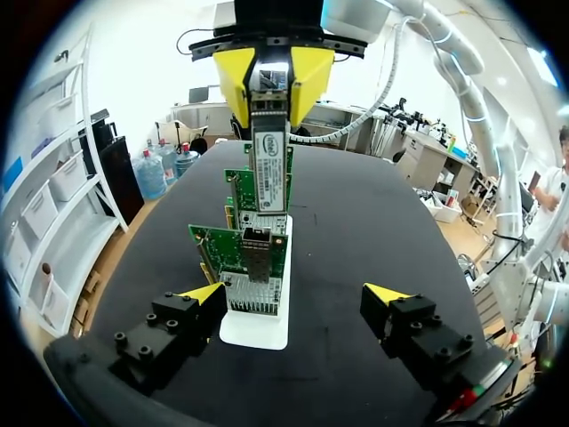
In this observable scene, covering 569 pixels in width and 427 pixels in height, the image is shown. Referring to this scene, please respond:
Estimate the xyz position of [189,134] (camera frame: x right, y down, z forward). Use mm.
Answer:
(-1132, -904, 1674)

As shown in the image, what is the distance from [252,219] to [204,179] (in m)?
0.31

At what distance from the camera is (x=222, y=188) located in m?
0.41

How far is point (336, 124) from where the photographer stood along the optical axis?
8.084ft

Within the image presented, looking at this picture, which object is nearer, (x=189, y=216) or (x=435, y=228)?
(x=189, y=216)

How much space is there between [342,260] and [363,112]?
100.41 inches

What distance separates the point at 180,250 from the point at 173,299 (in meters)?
0.23

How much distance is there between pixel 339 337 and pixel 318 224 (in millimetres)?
206

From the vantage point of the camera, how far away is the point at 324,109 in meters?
2.44

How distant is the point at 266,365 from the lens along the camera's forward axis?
0.528 ft

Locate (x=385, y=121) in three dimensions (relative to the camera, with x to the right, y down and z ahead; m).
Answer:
(1.208, -1.261, 2.007)

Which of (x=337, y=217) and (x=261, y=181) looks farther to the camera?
(x=337, y=217)

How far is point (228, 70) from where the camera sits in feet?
0.21

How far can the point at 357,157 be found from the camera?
2.086ft

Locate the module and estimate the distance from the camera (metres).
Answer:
[269,165], 0.081 metres

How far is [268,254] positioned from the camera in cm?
10.6

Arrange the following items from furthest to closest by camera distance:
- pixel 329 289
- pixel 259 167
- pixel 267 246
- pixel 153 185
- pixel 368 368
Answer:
pixel 153 185 → pixel 329 289 → pixel 368 368 → pixel 267 246 → pixel 259 167

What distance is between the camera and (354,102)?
7.833 ft
